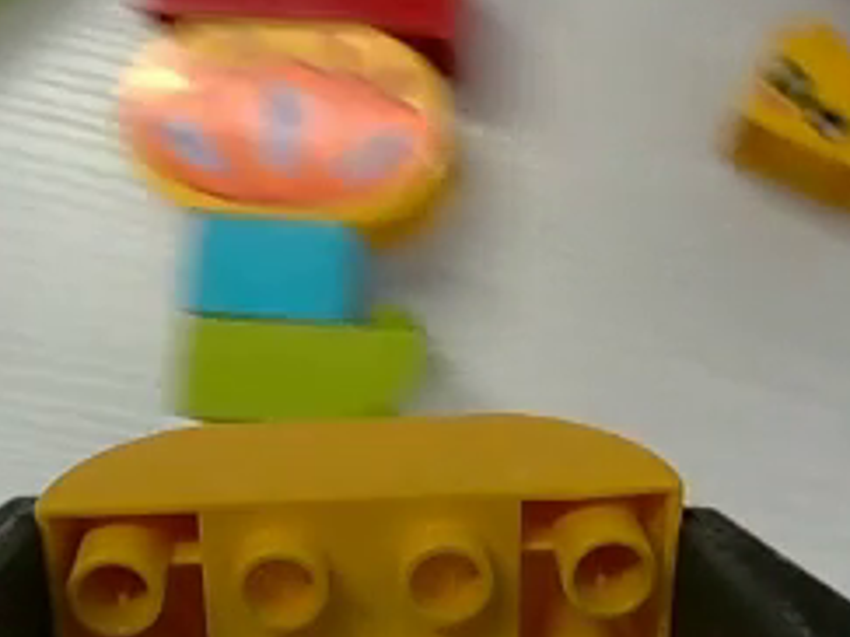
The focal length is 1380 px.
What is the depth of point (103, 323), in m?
0.292
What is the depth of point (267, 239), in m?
0.256
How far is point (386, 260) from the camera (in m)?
0.284
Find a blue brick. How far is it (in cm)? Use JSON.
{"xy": [257, 267], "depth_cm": 25.6}
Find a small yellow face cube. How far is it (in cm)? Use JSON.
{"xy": [834, 120], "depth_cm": 24.5}
